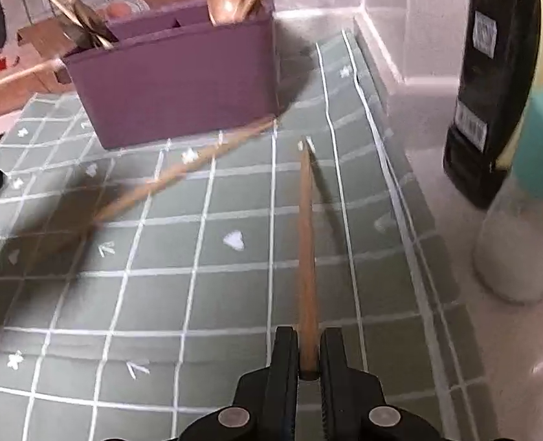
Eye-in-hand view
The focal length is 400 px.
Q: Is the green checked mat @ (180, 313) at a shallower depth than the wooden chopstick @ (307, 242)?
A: no
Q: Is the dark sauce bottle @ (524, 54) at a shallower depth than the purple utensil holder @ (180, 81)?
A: yes
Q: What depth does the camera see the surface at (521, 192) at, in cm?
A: about 16.8 centimeters
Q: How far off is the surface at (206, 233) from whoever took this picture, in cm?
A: about 27.3 centimeters
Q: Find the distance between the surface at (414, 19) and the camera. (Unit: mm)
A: about 248 millimeters
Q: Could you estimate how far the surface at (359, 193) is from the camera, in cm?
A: about 27.6 centimeters
